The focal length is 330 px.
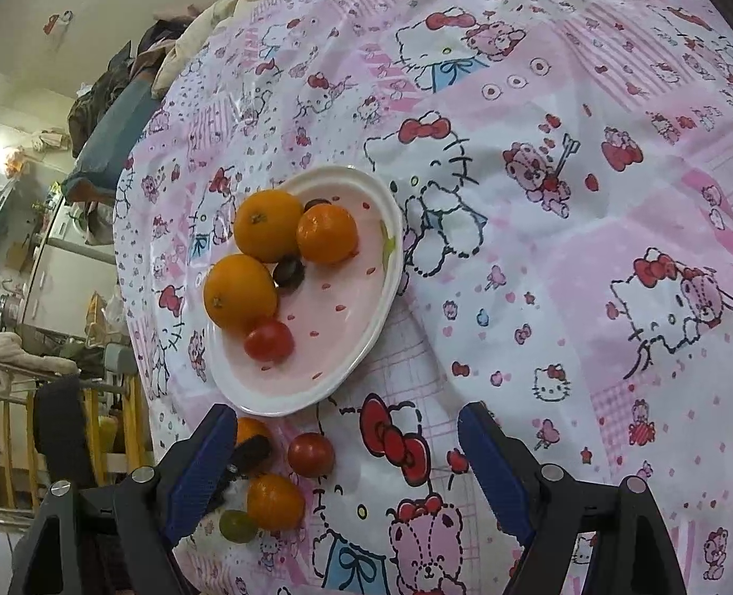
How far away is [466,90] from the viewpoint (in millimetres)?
197

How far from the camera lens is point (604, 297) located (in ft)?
0.41

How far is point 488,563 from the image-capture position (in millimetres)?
106

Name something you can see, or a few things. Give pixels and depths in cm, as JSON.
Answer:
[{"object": "plate", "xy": [360, 354], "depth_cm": 16.7}, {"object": "pink cartoon-print tablecloth", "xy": [571, 233], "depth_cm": 15.3}, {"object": "loose tomato", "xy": [310, 453], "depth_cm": 18.5}]

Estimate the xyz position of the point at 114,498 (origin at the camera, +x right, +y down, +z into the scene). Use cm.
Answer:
(-6.2, 4.9, 5.0)

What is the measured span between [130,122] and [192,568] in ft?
2.61

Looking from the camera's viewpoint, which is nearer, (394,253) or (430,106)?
(394,253)

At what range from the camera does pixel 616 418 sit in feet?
0.34

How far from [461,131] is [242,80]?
0.40 metres

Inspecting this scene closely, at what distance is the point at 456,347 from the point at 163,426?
1.037 ft

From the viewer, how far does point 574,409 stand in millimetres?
112

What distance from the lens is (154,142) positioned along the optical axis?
438 millimetres

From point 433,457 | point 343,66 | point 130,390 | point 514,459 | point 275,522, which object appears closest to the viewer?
point 514,459

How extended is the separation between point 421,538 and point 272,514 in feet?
0.33

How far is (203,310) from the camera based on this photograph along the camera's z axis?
11.66 inches

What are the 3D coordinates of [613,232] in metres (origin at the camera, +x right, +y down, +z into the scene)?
(0.134, -0.038, 0.137)

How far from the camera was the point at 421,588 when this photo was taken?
0.12m

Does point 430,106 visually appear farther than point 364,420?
Yes
